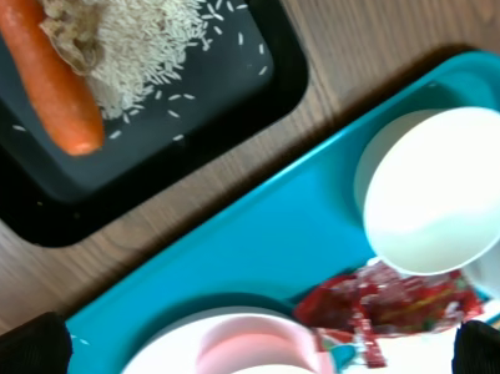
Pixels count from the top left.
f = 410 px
Question: Is the strip of image to the left of the carrot narrower than the strip to its right?
Answer: Yes.

Question: Were the carrot dragged directly toward the gripper, would it drift left or right in this view?
Answer: Right.

